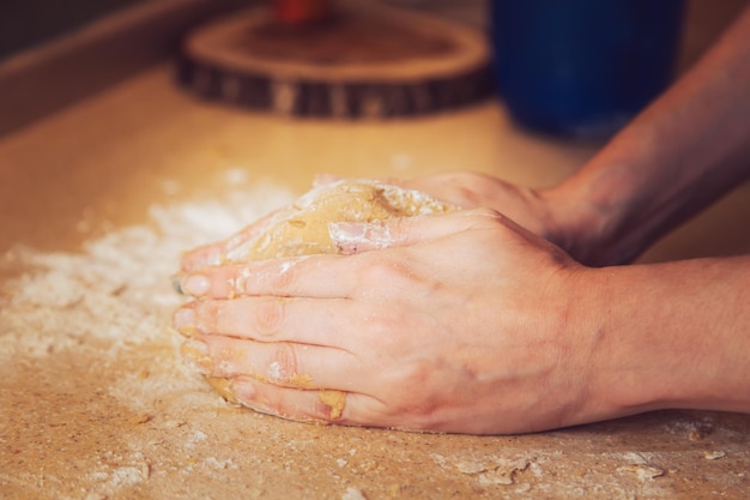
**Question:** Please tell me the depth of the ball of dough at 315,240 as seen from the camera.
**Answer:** 63.8 cm

